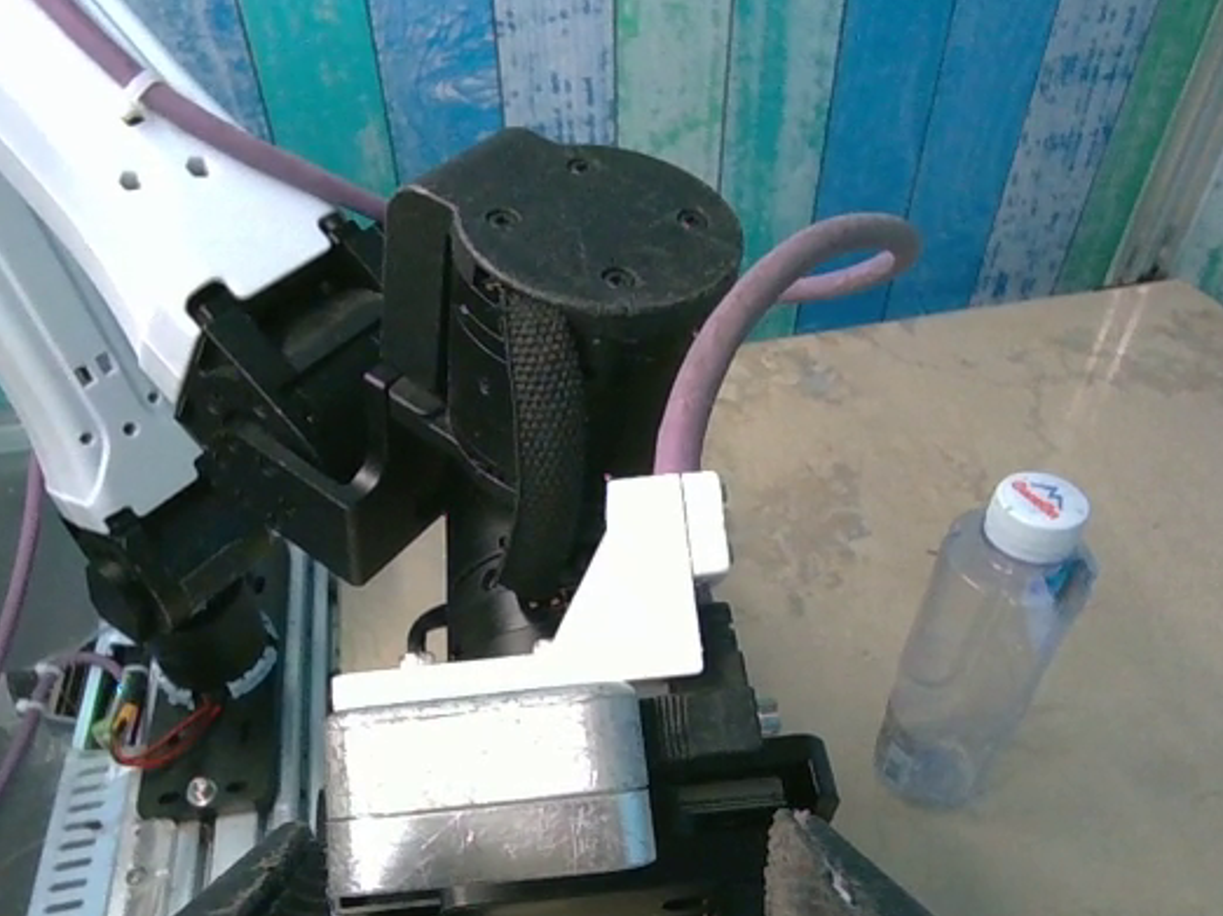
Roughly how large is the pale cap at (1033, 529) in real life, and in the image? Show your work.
True span: about 3.4 cm
Edge pixels: (1027, 563), (1045, 473)
Apparent span = sqrt((1045 - 1027)^2 + (563 - 473)^2) = 92 px
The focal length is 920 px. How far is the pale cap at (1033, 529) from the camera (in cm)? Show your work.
Distance from the camera = focal length * true span / apparent span = 920 * 3.4 / 92 = 34.0 cm
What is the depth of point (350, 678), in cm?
12.9
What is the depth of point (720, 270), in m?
0.171
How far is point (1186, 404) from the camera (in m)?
0.642
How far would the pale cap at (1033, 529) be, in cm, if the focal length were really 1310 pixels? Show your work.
Distance from the camera = focal length * true span / apparent span = 1310 * 3.4 / 92 = 48.4 cm
